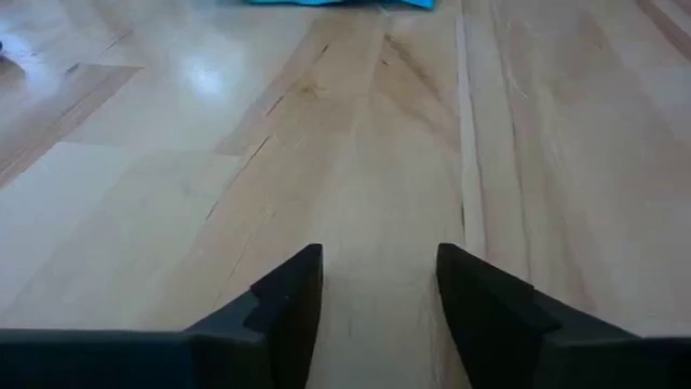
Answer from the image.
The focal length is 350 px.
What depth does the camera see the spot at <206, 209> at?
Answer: It's about 5.4 inches away.
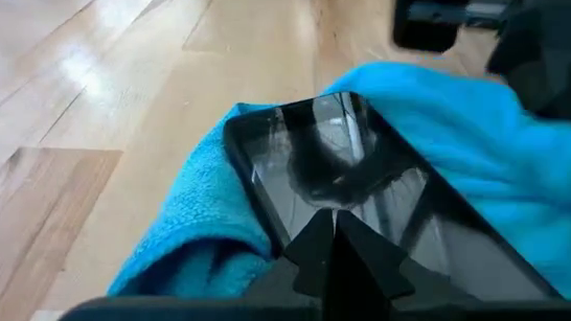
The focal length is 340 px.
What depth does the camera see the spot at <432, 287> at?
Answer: It's about 2.3 inches away.
